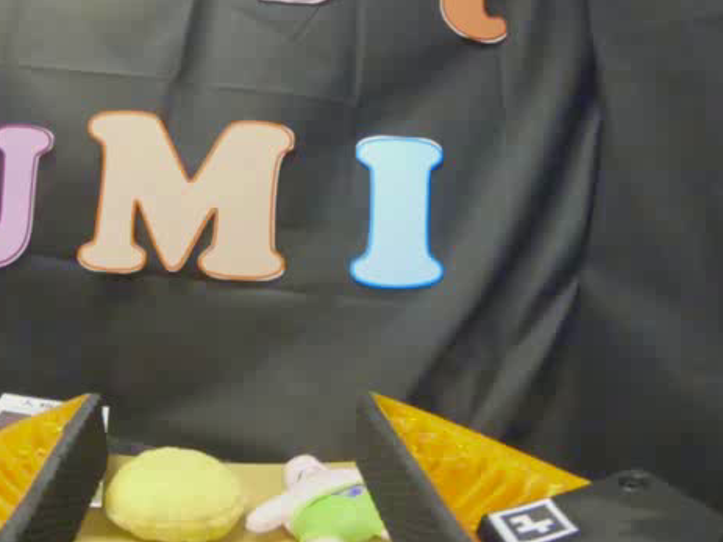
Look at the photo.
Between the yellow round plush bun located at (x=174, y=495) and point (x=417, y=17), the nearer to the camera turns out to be the yellow round plush bun located at (x=174, y=495).
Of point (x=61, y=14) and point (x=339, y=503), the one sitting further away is point (x=61, y=14).
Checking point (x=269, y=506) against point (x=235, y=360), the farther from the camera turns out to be point (x=235, y=360).
